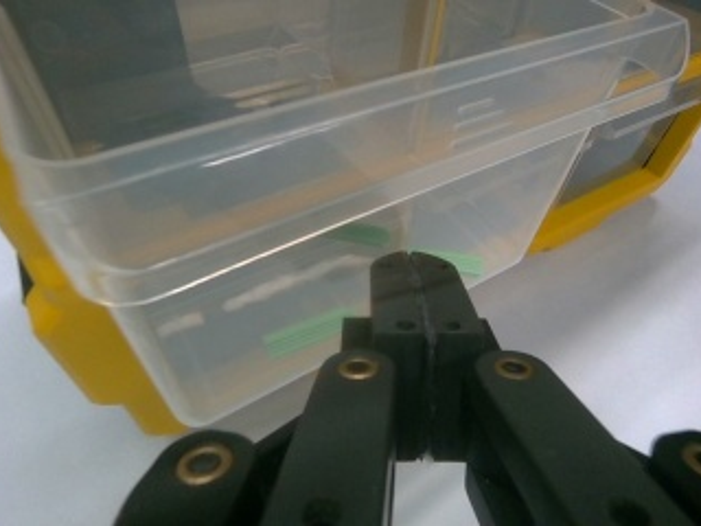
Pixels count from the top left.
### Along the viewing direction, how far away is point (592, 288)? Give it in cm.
Maybe 30.5 centimeters.

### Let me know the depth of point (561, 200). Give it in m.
I'd estimate 0.314 meters.

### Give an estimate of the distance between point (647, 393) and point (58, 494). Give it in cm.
Roughly 30.0 centimeters.

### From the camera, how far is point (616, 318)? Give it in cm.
Its depth is about 29.2 centimeters.

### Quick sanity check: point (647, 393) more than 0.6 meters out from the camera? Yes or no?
No.

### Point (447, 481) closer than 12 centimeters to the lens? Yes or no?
No.

